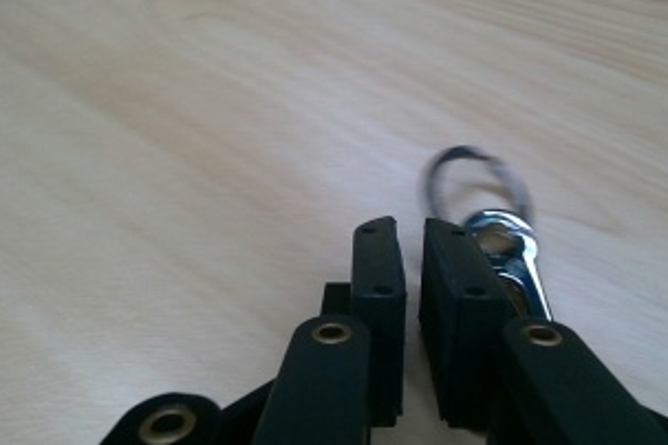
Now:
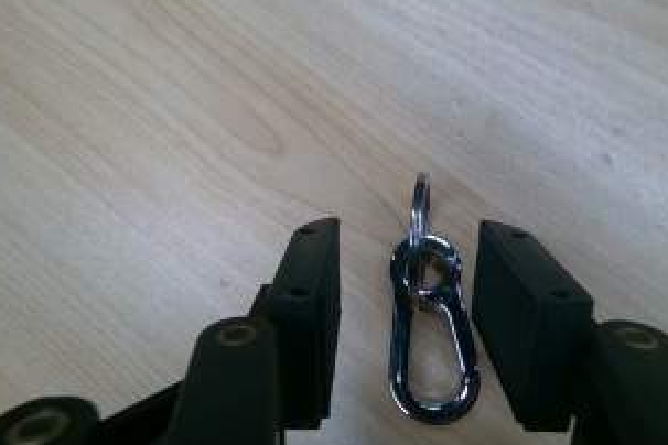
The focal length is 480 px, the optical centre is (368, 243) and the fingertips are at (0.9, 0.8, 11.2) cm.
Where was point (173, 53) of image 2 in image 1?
[326, 74]
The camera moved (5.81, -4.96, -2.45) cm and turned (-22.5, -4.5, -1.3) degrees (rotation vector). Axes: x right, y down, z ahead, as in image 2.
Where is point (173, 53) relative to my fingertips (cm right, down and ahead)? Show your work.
Same point in image 1: (326, 74)
Lens distortion: small
Without the rotation = (326, 74) rotated by (22.5, 4.5, 1.3) degrees = (366, -187)
Shift in y = -187 - 53 = -240 px
Pixels from centre = -187 - 243 = -430 px
Depth = (focal length · move down - pixels from centre · move ahead) / shift = (480 · (-4.96) - (-430) · (-2.45)) / (-240) = (-2380.8 - 1053.5) / (-240) = -3434.3 / (-240) = 14.3 cm
Right of the camera = (x - centre x) · depth / focal length = (173 - 368) · 14.3 / 480 = -5.8 cm
Down from the camera = (y - centre y) · depth / focal length = (53 - 243) · 14.3 / 480 = -5.7 cm
From the fingertips = (right, down, depth) - fingertips = (-5.8, -5.7, 14.3) - (0.9, 0.8, 11.2) = (-6.7, -6.5, 3.1) cm
Would the fingertips close on that exact spot? no
